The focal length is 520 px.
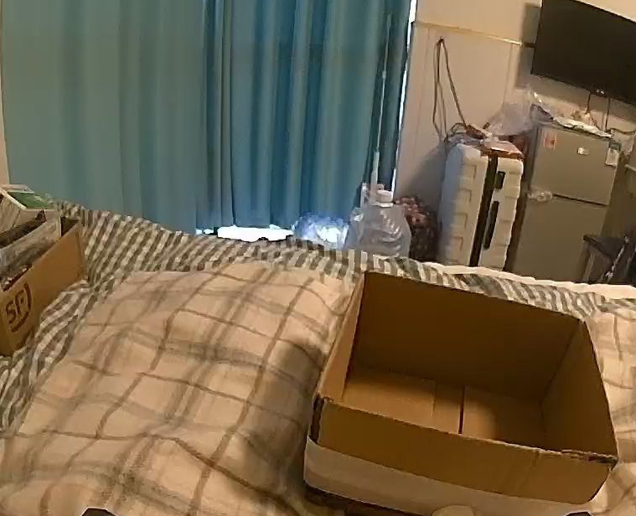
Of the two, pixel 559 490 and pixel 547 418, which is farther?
pixel 547 418

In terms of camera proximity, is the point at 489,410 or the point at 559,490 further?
the point at 489,410

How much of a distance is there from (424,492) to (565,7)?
6.645ft

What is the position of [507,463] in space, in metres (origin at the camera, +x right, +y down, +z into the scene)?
(0.118, 0.124, 0.285)

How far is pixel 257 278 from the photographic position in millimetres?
576

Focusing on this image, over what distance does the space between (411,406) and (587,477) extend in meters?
0.197

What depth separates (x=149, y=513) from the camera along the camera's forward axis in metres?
0.285

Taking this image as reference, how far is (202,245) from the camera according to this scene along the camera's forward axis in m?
0.780

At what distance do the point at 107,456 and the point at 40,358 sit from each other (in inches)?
9.74

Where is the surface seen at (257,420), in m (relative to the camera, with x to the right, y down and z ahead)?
(-0.048, 0.124, 0.383)

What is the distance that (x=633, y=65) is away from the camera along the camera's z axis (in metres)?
1.737

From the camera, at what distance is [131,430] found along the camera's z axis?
0.361 m

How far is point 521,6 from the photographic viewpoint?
1787 millimetres

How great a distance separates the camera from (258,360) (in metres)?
0.454

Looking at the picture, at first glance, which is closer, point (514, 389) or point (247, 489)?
point (247, 489)

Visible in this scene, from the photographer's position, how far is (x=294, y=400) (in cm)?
41.0

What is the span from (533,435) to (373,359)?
0.564 feet

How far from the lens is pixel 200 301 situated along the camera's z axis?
52.4 cm

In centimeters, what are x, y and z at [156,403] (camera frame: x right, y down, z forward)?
(-13.4, 11.5, 39.6)

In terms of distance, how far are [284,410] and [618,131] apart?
2085 mm

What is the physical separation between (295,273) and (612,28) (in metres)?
1.901
